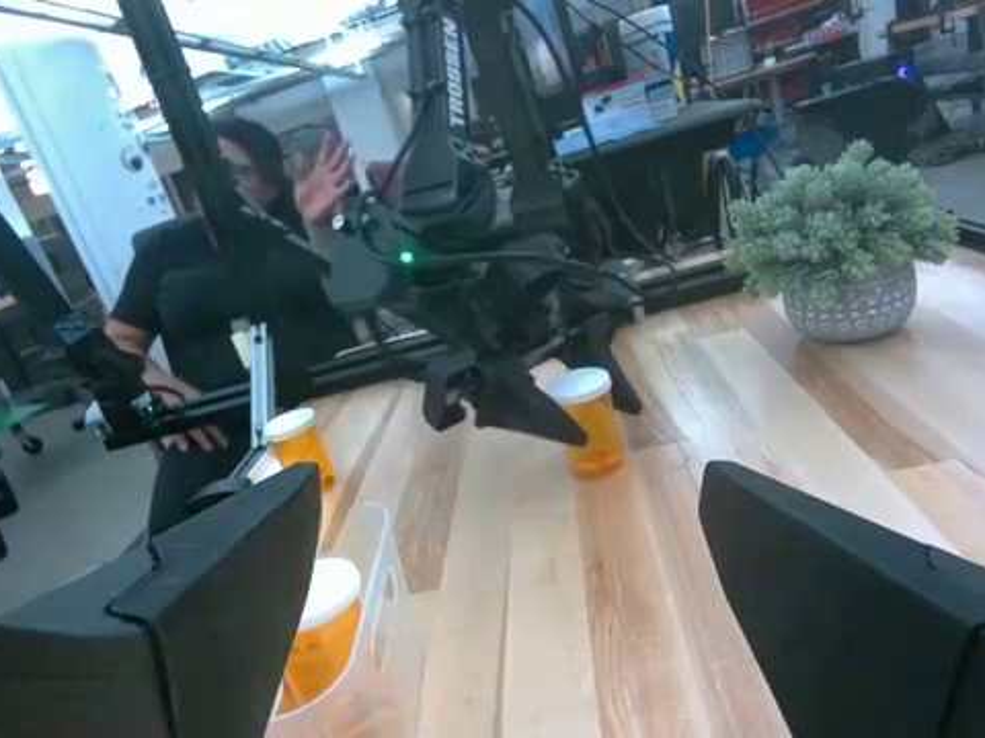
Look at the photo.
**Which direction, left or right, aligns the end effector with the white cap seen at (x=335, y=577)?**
Left.

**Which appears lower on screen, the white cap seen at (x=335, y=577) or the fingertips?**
The white cap seen at (x=335, y=577).

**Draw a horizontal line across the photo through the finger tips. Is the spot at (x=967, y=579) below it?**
Yes.

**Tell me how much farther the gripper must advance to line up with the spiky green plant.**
36.5 centimeters.

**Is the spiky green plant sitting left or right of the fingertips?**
Right.

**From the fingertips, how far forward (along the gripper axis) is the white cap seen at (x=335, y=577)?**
16.2 centimeters.

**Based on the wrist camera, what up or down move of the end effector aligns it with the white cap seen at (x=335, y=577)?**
Down: 14.2 centimeters.

